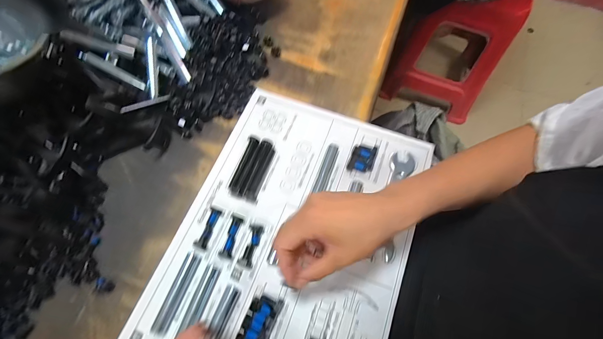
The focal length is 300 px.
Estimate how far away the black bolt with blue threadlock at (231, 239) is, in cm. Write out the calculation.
Opposite edges: (239, 217), (224, 257)
Physical size ≈ 5.3 cm
Size in the image = √((239 - 224)² + (257 - 217)²) = 43 px
Depth = focal length · physical size / size in the image = 300 · 5.3 / 43 = 37.0 cm
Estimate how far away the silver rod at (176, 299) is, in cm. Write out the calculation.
Opposite edges: (195, 254), (157, 334)
Physical size ≈ 10.1 cm
Size in the image = √((195 - 157)² + (334 - 254)²) = 89 px
Depth = focal length · physical size / size in the image = 300 · 10.1 / 89 = 34.0 cm
